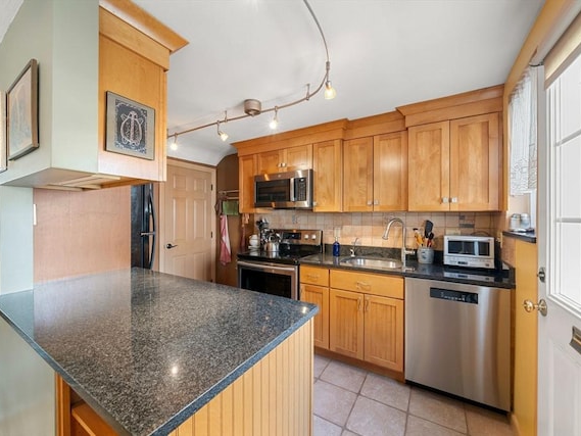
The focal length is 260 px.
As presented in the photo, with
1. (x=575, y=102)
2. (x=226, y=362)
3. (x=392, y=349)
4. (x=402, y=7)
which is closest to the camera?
(x=226, y=362)

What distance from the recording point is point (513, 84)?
1.66 metres

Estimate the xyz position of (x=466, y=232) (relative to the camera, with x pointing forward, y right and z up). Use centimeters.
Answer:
(232, 157, -13)

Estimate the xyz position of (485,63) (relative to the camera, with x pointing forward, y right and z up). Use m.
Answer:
(1.61, 1.21, 0.96)

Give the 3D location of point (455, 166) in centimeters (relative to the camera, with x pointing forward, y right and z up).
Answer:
(210, 133, 41)

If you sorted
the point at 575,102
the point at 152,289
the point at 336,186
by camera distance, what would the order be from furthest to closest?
the point at 336,186
the point at 152,289
the point at 575,102

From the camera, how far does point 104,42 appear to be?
107 cm

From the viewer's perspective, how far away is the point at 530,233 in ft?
4.90

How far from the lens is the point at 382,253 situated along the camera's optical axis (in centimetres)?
271

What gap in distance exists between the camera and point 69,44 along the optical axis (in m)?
0.93

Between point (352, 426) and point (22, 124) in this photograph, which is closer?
point (22, 124)

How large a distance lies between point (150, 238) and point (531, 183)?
2895mm

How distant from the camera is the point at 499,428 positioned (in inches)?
64.7

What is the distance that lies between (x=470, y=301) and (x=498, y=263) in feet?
1.75

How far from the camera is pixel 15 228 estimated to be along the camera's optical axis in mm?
1399

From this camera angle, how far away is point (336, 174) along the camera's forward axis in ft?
8.79

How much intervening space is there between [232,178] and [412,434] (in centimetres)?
337

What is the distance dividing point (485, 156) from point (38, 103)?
2626 mm

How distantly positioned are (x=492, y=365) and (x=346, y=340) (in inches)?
40.7

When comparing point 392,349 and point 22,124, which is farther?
point 392,349

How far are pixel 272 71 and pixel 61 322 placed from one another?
169cm

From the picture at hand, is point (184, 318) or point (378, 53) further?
point (378, 53)

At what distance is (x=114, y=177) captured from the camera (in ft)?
3.73
